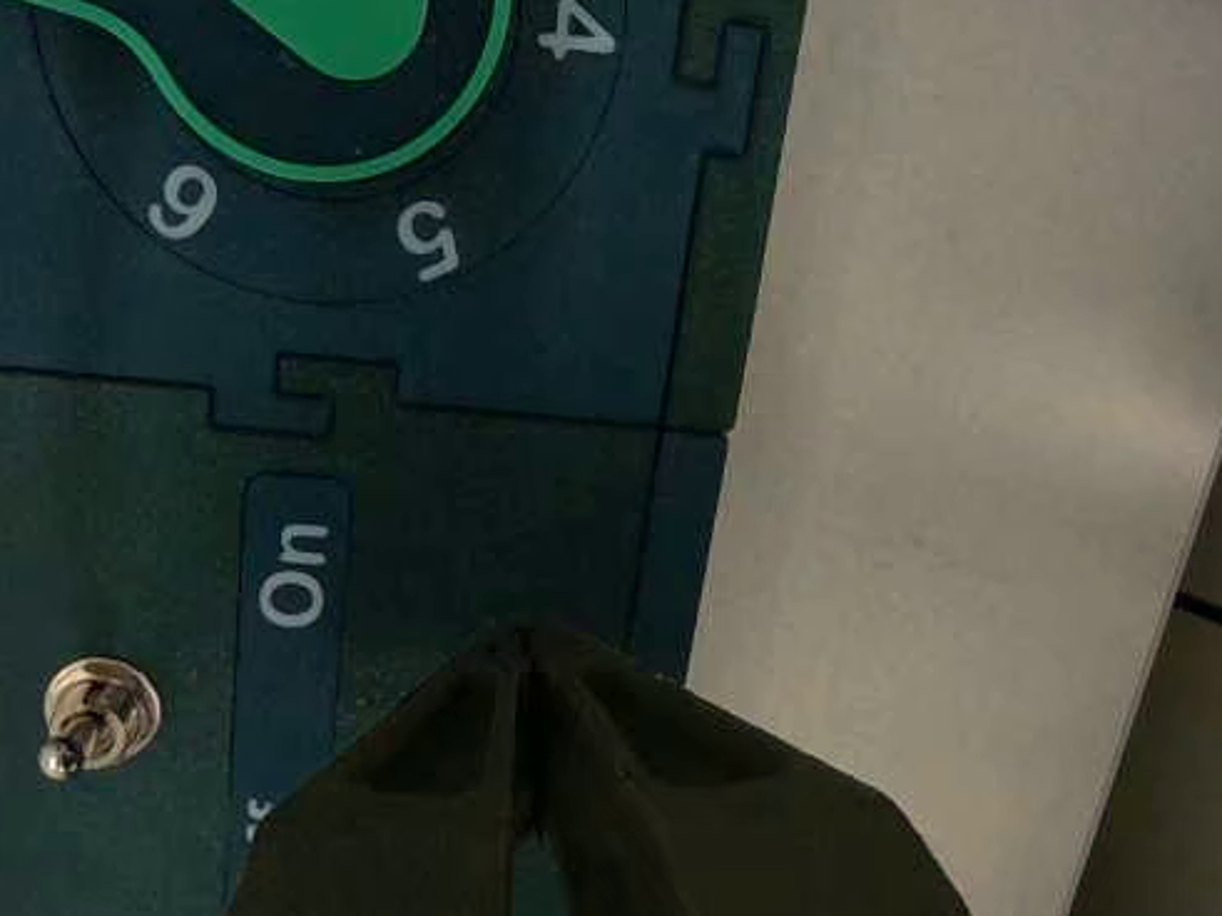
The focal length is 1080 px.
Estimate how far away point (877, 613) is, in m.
0.258
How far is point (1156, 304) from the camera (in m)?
0.241
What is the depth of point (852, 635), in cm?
25.9
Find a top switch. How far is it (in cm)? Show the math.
Pixel: (103, 720)
Endpoints: (46, 719), (163, 719)
Size in the image = 163 - 46 = 117 px
Physical size ~ 1.7 cm
Depth = focal length * physical size / size in the image = 1080 * 1.7 / 117 = 15.7 cm
